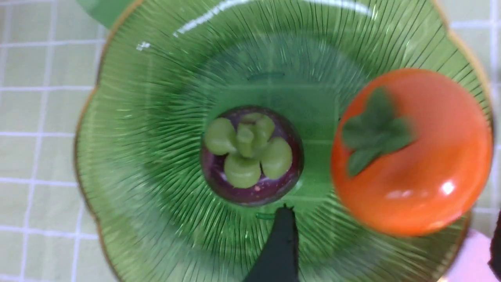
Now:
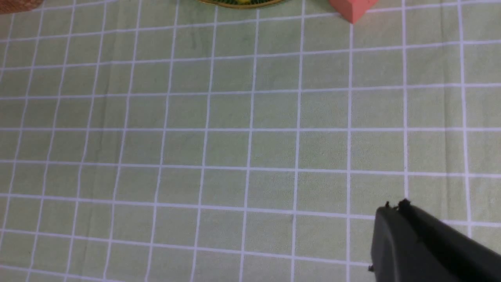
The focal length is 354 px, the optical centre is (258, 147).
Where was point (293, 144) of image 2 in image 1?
out of view
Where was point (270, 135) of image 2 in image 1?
out of view
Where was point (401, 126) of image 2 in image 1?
out of view
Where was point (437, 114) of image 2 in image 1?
out of view
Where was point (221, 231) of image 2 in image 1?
out of view
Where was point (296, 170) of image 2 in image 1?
out of view
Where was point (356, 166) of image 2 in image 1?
out of view
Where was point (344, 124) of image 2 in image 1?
out of view
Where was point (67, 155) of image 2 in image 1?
out of view
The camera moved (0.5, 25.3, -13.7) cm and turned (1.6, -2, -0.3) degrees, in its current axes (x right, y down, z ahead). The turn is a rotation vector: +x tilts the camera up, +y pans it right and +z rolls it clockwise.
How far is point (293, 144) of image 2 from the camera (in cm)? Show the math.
Same point in image 1: out of view, so can't triangulate
Depth ≈ 33.8 cm
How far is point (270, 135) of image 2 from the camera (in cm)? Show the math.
Same point in image 1: out of view, so can't triangulate
Depth ≈ 34.6 cm
